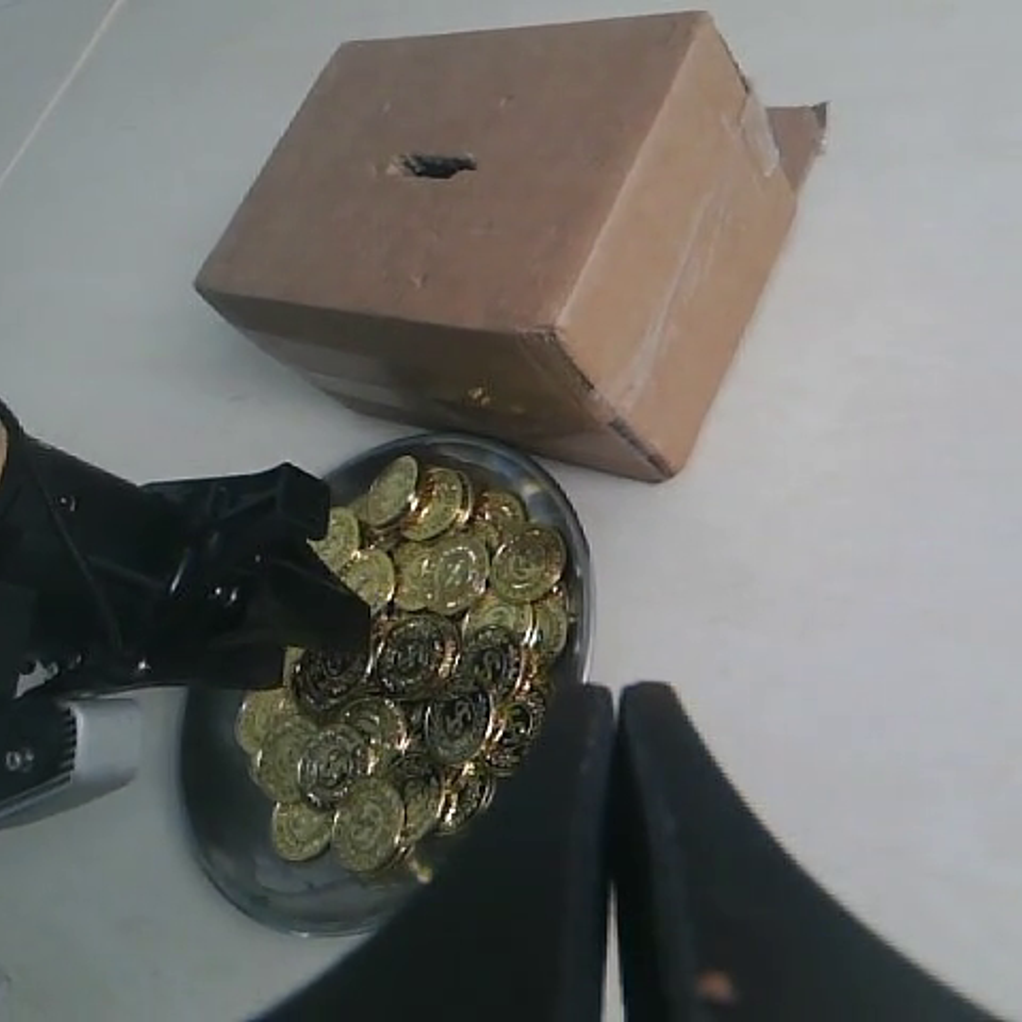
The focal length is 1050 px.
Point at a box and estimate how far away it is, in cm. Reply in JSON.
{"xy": [507, 233], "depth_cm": 35.8}
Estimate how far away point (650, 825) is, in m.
0.086
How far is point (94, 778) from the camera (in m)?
0.287
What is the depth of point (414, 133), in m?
0.412
